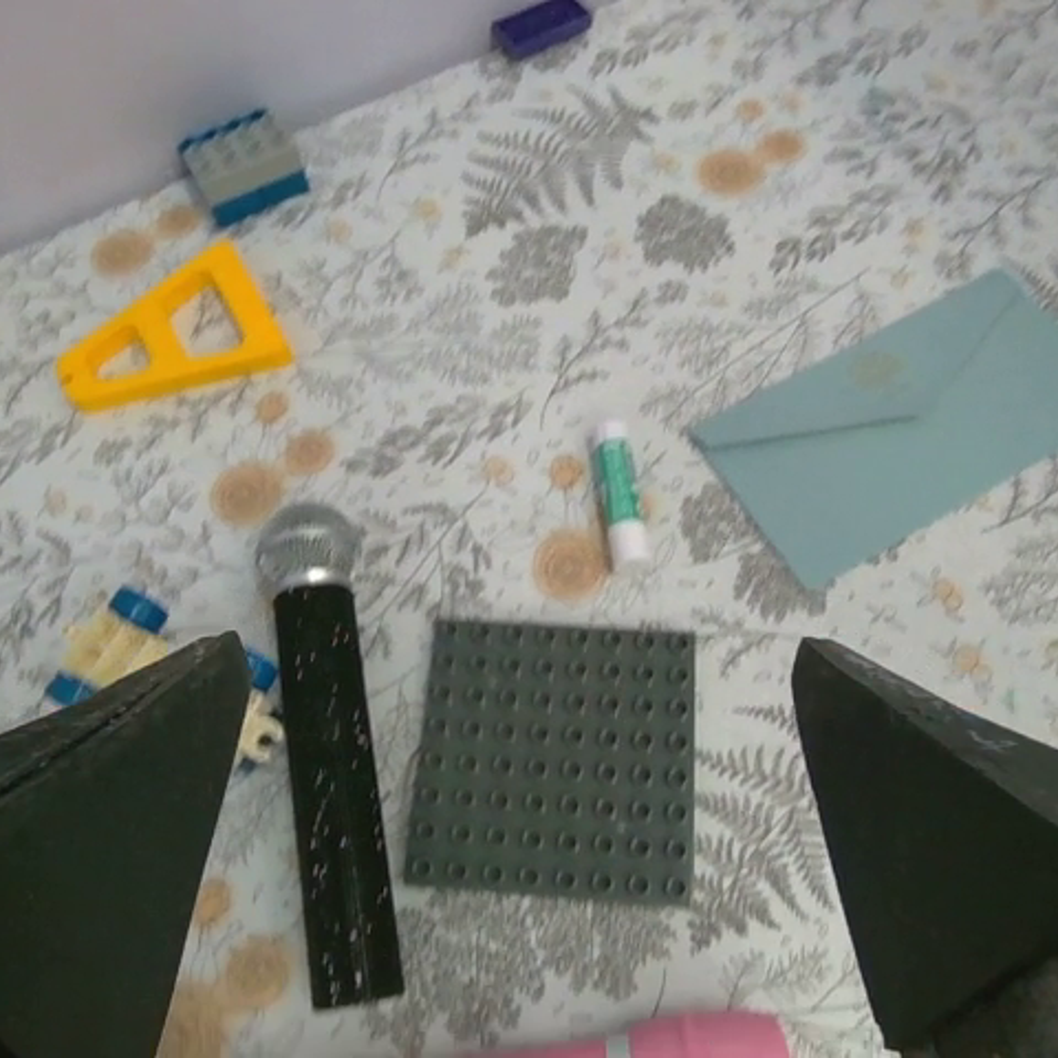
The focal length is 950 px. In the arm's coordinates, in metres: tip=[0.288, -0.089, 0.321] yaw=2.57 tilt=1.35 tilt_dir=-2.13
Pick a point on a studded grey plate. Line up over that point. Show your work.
Studded grey plate: pixel (556, 759)
Where the gripper would land: (557, 893)
Gap right in the image ~ 0.000 m
Gap up in the image ~ 0.059 m
Image right, in the arm's axes = (cos(yaw), sin(yaw)) = (cos(2.57), sin(2.57)) = (-0.841, 0.541)
Image up, in the arm's axes = (-sin(yaw), cos(yaw)) = (-0.541, -0.841)
Move = gap right * image right + gap up * image up = 0.000 * (-0.841, 0.541) + 0.059 * (-0.541, -0.841) = (-0.032, -0.050) m
Target = tip + move = (0.288, -0.089) + (-0.032, -0.050) = (0.256, -0.139) m
Length of the move = sqrt((-0.032)**2 + (-0.050)**2) = 0.059 m
Lined up before moving (within 0.02 m)? 0.059 >= 0.02, so no
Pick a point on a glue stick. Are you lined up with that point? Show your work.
Glue stick: pixel (627, 534)
Where the gripper would land: (557, 893)
Gap right in the image ~ 0.038 m
Gap up in the image ~ 0.171 m
Image right, in the arm's axes = (cos(yaw), sin(yaw)) = (cos(2.57), sin(2.57)) = (-0.841, 0.541)
Image up, in the arm's axes = (-sin(yaw), cos(yaw)) = (-0.541, -0.841)
Move = gap right * image right + gap up * image up = 0.038 * (-0.841, 0.541) + 0.171 * (-0.541, -0.841) = (-0.124, -0.123) m
Target = tip + move = (0.288, -0.089) + (-0.124, -0.123) = (0.164, -0.212) m
Length of the move = sqrt((-0.124)**2 + (-0.123)**2) = 0.175 m
Lined up (within 0.02 m)? 0.175 >= 0.02, so no
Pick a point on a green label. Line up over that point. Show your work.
Green label: pixel (613, 472)
Where the gripper would land: (557, 893)
Gap right in the image ~ 0.033 m
Gap up in the image ~ 0.206 m
Image right, in the arm's axes = (cos(yaw), sin(yaw)) = (cos(2.57), sin(2.57)) = (-0.841, 0.541)
Image up, in the arm's axes = (-sin(yaw), cos(yaw)) = (-0.541, -0.841)
Move = gap right * image right + gap up * image up = 0.033 * (-0.841, 0.541) + 0.206 * (-0.541, -0.841) = (-0.139, -0.155) m
Target = tip + move = (0.288, -0.089) + (-0.139, -0.155) = (0.149, -0.244) m
Length of the move = sqrt((-0.139)**2 + (-0.155)**2) = 0.208 m
Lined up before moving (within 0.02 m)? 0.208 >= 0.02, so no
